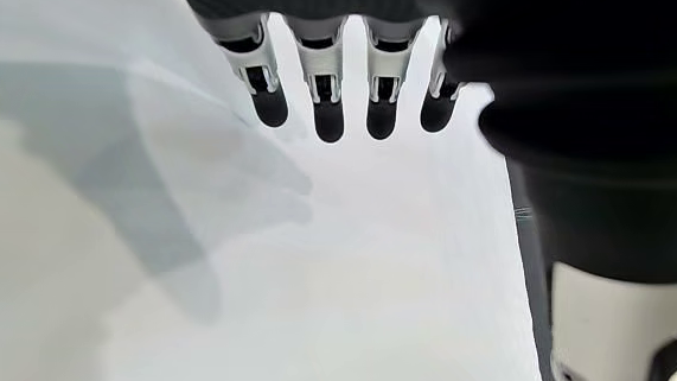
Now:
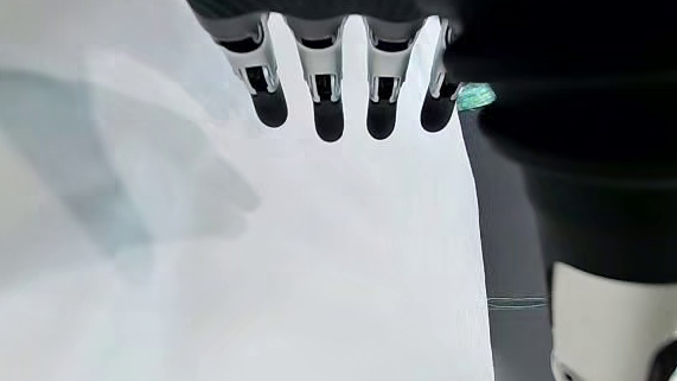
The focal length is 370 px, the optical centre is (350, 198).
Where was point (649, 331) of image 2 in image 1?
on the gripper
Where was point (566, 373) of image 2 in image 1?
on the gripper
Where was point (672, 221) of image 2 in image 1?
on the gripper
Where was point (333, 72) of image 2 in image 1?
on the gripper
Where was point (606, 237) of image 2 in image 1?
on the gripper
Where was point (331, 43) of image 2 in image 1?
on the gripper
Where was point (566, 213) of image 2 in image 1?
on the gripper
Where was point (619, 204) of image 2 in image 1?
on the gripper
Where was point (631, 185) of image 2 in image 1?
on the gripper
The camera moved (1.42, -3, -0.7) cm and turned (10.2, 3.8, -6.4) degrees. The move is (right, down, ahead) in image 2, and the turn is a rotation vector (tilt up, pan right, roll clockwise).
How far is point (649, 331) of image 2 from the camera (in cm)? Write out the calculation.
Same point in image 1: it moves with the camera, so can't triangulate
Depth ≈ 6.6 cm
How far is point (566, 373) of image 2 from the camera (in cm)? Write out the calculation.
Same point in image 1: it moves with the camera, so can't triangulate
Depth ≈ 8.4 cm
